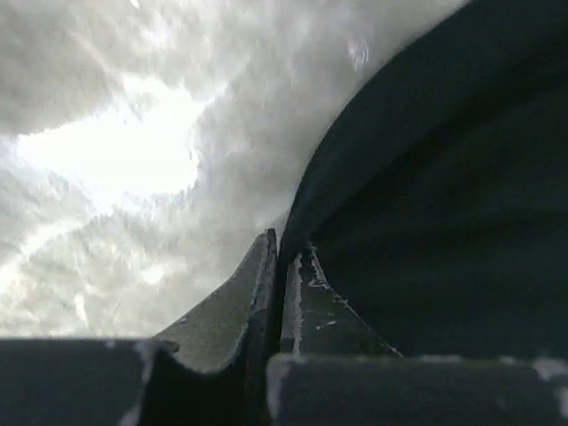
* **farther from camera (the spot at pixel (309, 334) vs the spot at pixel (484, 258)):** The spot at pixel (484, 258)
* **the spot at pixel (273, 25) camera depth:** 16 centimeters
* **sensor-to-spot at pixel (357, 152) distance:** 17 centimeters
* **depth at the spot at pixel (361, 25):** 16 centimeters
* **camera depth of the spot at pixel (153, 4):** 16 centimeters
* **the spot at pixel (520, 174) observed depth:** 18 centimeters
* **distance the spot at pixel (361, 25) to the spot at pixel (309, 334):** 11 centimeters
